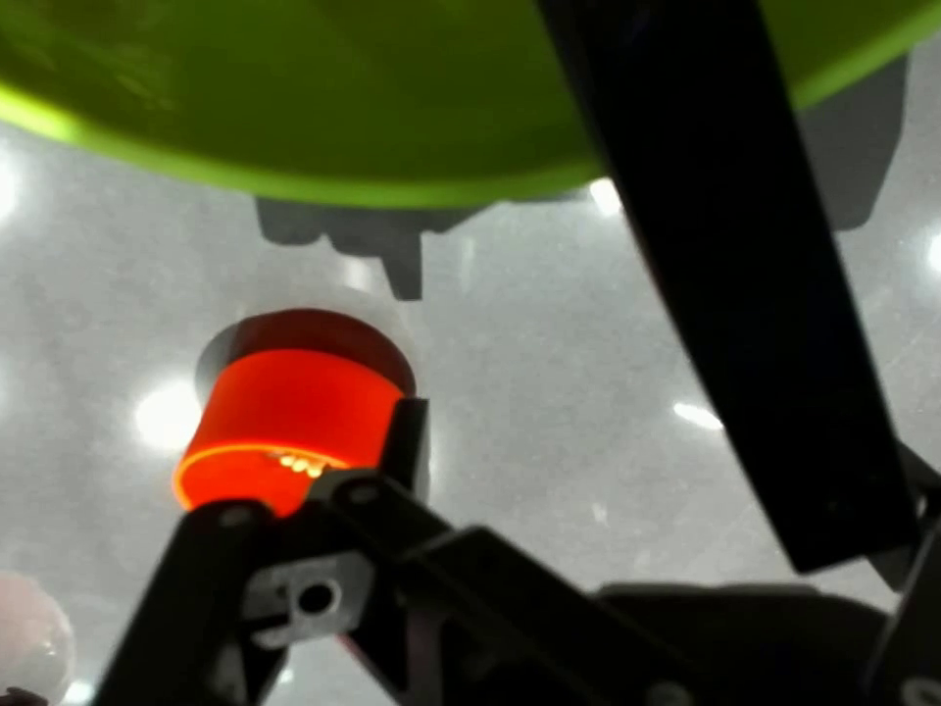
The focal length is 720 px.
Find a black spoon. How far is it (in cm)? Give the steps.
Position in the image: (748, 295)
Opposite edges: (663, 298), (829, 229)
Size in the image = √((829 - 663)² + (298 - 229)²) = 180 px
Physical size ≈ 1.9 cm
Distance = focal length · physical size / size in the image = 720 · 1.9 / 180 = 7.6 cm
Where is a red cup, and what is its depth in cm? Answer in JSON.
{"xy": [298, 412], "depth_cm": 17.7}
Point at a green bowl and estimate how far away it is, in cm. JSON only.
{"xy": [307, 126], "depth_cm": 9.7}
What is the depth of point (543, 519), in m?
0.26
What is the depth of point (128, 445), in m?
0.23
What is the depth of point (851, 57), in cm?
8.5
